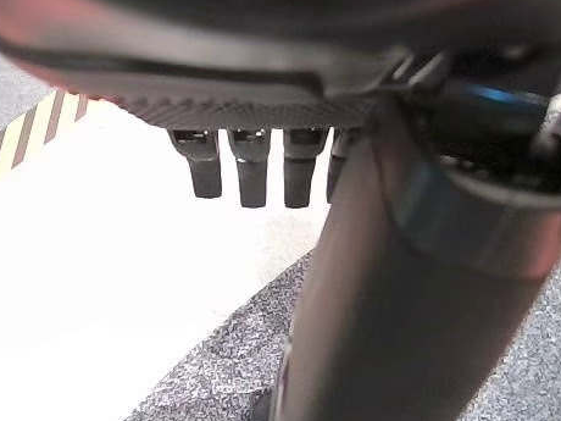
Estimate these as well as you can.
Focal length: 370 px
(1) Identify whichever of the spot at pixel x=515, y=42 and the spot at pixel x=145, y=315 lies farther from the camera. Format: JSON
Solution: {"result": "spot at pixel x=145, y=315"}
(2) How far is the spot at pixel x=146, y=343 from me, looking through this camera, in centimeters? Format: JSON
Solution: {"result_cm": 44.9}
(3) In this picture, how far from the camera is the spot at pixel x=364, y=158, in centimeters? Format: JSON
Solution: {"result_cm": 5.5}
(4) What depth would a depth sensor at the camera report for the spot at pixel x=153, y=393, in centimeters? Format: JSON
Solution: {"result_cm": 42.8}
